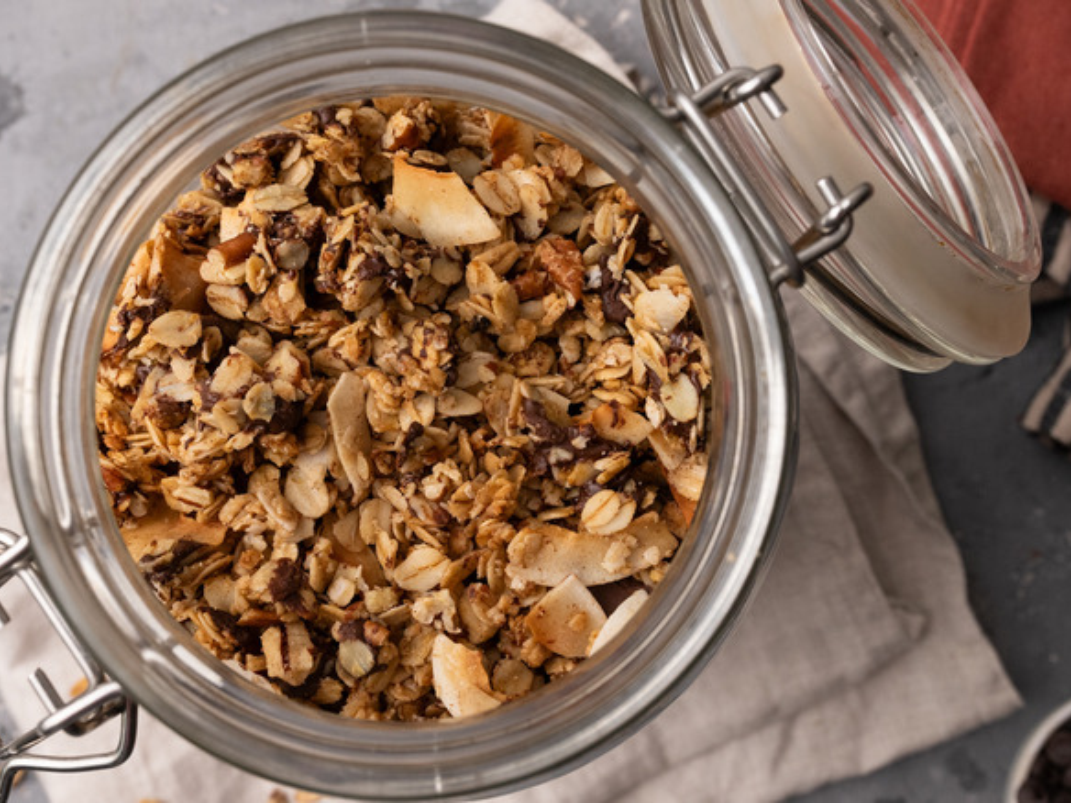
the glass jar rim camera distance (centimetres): 24
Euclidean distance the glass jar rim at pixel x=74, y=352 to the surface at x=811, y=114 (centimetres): 11
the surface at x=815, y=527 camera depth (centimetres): 33
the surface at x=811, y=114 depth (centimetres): 24
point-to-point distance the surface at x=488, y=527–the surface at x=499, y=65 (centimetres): 6
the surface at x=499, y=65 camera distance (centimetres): 24
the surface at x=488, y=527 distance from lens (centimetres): 25
